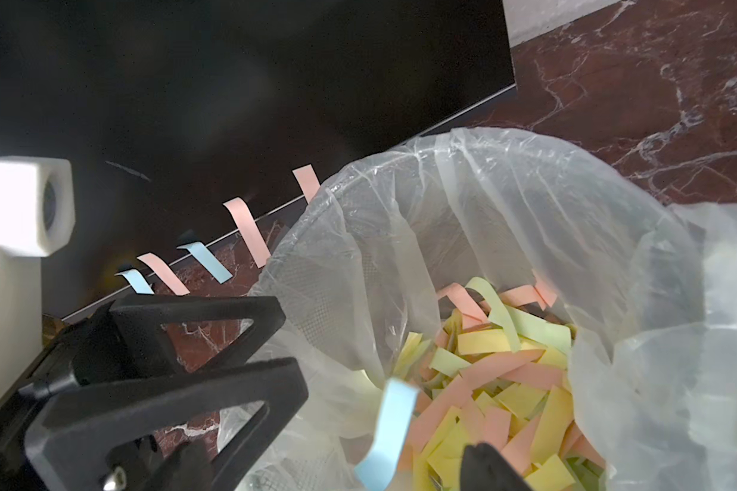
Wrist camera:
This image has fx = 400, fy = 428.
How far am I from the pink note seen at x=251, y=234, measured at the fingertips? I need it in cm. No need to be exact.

34

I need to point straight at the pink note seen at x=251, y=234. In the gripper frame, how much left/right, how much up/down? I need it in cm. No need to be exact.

9 to the left; 11 down

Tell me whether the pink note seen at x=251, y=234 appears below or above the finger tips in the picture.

above

